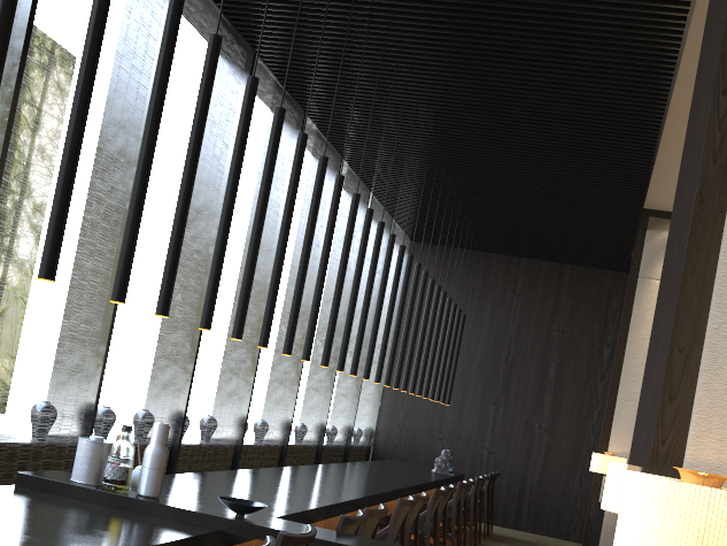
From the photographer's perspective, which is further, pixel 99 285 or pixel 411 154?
pixel 411 154

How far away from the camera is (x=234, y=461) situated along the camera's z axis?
924 centimetres

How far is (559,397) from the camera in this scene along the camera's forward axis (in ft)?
48.0

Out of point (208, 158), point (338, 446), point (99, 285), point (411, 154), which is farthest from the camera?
point (338, 446)

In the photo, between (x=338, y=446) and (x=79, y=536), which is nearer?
(x=79, y=536)

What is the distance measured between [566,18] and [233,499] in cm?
366

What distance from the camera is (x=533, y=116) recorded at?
849 centimetres

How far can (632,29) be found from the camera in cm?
643

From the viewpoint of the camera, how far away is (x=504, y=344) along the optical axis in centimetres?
1491

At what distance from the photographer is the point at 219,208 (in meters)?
8.05

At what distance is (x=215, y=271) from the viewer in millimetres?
4944

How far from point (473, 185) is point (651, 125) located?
10.7 feet

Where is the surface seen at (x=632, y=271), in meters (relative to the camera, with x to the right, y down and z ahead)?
(3.08, -0.01, 11.73)

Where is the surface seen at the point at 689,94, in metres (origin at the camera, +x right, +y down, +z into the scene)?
(2.52, -1.37, 8.03)

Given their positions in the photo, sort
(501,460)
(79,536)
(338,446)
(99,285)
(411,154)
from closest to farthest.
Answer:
(79,536) < (99,285) < (411,154) < (338,446) < (501,460)

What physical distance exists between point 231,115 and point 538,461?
328 inches

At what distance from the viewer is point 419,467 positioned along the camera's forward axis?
43.4ft

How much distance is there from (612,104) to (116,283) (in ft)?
16.3

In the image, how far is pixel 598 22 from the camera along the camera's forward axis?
6.41 metres

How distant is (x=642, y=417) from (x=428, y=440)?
1145 centimetres

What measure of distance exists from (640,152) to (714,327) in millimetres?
6216

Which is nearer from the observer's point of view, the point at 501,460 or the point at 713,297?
the point at 713,297

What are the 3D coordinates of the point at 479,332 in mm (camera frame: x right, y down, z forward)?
(1714, 887, 15018)
